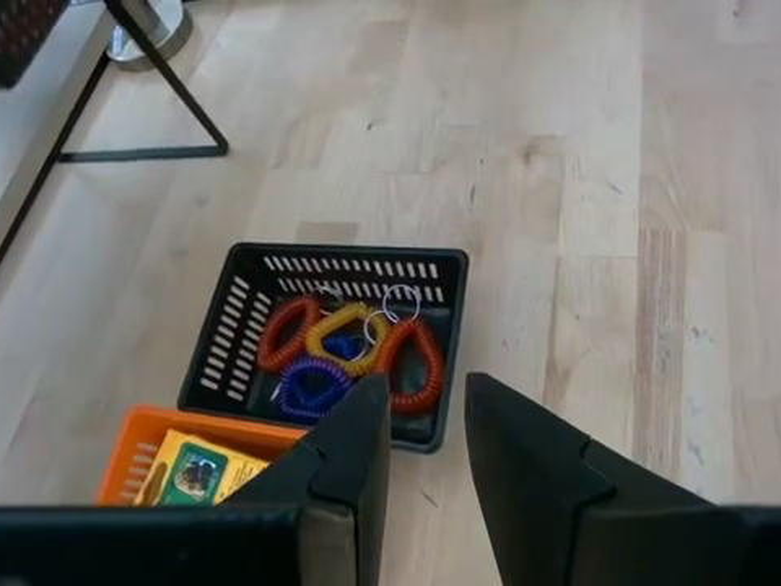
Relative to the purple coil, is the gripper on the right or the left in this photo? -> right
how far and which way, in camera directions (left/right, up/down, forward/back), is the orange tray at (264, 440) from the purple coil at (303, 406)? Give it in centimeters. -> left 1.6, down 1.0, back 3.9
